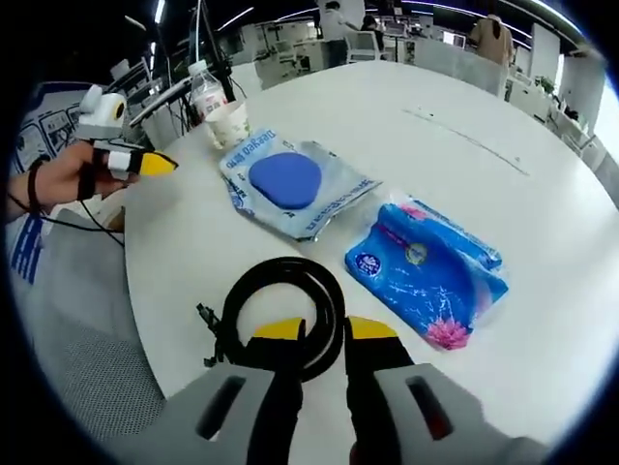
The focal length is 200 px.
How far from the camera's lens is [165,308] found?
16.8 cm

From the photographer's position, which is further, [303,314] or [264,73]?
[264,73]

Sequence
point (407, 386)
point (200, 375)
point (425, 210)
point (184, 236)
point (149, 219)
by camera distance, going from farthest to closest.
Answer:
point (149, 219), point (184, 236), point (425, 210), point (200, 375), point (407, 386)

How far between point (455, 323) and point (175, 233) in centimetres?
32.8

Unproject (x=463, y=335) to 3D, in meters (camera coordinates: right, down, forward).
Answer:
(0.113, 0.085, 0.112)

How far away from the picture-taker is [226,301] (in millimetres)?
158

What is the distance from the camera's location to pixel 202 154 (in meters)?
0.35

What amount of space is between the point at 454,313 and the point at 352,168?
19.3cm

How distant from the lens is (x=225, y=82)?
1.795 ft

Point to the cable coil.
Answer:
(280,309)

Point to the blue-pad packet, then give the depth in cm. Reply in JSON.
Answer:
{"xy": [286, 184], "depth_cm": 23.1}

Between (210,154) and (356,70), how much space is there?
63.9 centimetres

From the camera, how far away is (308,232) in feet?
0.59

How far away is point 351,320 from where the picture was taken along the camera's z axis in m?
0.10

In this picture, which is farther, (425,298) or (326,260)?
(326,260)

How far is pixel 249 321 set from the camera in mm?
156

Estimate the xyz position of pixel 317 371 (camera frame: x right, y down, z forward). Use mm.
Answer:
(0, 105, 122)

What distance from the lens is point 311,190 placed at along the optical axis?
8.79 inches

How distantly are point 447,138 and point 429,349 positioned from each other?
1.054ft
